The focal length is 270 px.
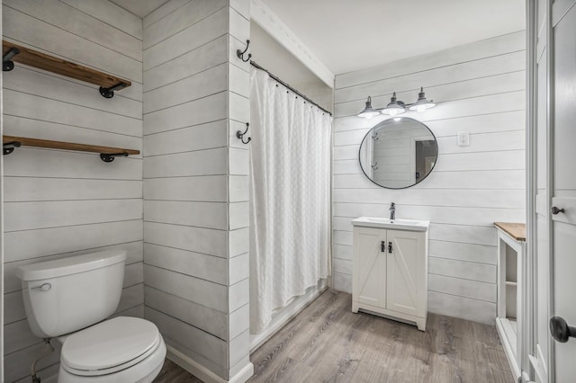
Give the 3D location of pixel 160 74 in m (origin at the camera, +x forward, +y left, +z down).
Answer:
(1.86, 0.87, -0.80)

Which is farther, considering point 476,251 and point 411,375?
point 476,251

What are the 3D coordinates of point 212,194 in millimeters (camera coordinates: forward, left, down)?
(1575, 436, 18)

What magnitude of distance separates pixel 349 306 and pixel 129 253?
1.99 m

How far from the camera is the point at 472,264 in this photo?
2369 millimetres

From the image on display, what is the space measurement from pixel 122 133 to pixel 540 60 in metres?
2.32

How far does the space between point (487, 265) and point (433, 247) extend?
0.42 metres

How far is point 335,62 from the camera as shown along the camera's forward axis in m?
2.71

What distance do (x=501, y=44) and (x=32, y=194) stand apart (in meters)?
3.48

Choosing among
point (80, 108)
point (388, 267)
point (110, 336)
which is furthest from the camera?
point (388, 267)

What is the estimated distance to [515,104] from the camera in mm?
2215

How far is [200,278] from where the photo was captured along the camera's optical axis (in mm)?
1643

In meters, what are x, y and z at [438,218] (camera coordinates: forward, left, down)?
(2.51, -1.39, 0.25)

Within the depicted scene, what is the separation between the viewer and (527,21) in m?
1.31

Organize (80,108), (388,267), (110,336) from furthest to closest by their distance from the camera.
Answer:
(388,267) > (80,108) > (110,336)

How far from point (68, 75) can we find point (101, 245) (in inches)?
41.1

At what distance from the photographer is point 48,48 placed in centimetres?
154

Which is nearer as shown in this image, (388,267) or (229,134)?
(229,134)

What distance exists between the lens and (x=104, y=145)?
5.83 feet

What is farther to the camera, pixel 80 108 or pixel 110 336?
pixel 80 108

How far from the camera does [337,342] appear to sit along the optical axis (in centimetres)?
203

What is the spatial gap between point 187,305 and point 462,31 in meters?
2.90

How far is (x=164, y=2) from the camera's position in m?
1.80
